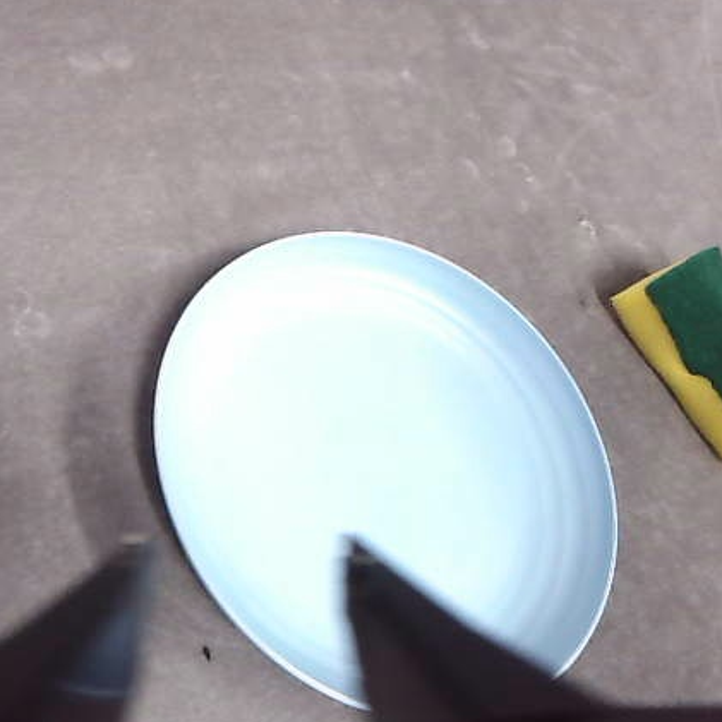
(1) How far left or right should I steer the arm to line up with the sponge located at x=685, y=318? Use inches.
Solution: right 8.8 inches
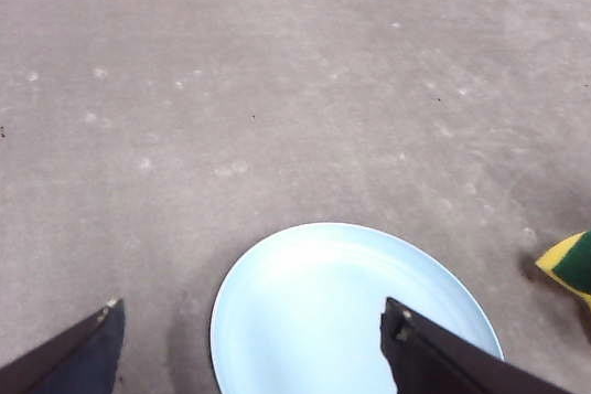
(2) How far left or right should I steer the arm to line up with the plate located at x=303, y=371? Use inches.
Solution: right 1.3 inches
